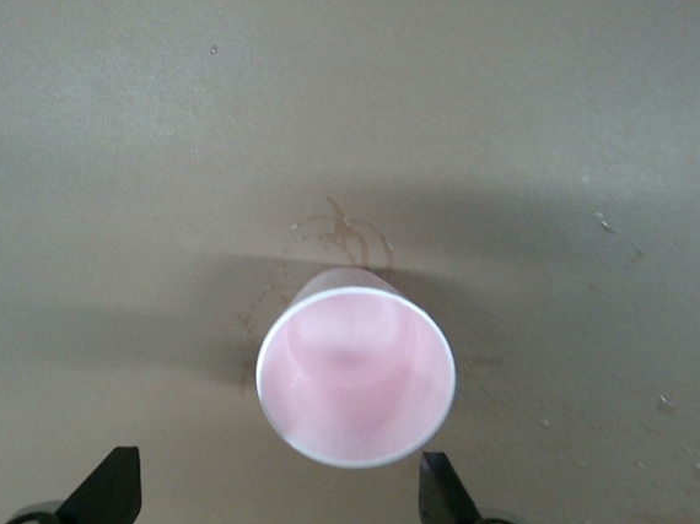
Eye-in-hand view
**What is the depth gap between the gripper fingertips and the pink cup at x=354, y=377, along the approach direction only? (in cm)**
10.2 centimetres

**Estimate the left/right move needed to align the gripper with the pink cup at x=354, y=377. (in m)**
right: 0.034 metres

